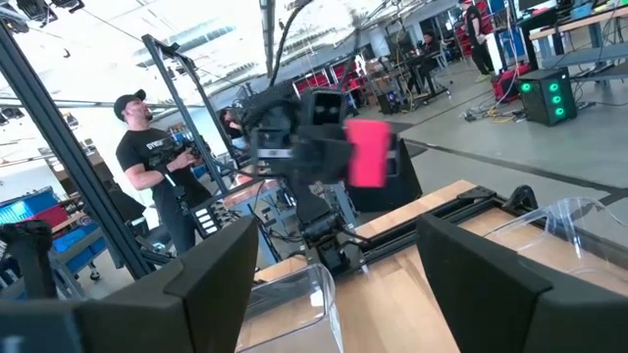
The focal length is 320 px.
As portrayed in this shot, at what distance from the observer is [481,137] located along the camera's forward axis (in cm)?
367.5

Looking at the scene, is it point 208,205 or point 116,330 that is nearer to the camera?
point 116,330

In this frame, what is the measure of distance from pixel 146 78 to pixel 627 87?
233.26 inches

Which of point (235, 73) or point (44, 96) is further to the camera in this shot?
point (235, 73)

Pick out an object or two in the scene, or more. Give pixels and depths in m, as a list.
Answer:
- table [383, 300]: 0.557 m

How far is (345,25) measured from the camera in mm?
5055

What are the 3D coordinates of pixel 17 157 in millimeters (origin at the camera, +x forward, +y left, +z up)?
(4120, 3875, 217)

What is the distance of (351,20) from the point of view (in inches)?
199.06

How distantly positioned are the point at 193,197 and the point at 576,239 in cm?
203.0

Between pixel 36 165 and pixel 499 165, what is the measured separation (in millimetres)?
5606

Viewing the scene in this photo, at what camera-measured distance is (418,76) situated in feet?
18.35

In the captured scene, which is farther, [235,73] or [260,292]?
[235,73]

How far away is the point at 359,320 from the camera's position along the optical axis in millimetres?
537

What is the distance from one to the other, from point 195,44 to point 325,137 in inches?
204.08

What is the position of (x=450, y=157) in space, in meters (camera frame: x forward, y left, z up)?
(3.480, -1.510, 0.184)

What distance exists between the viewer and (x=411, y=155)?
407.4cm

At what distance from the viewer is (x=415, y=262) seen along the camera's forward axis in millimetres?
619

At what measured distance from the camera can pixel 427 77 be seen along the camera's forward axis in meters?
5.63
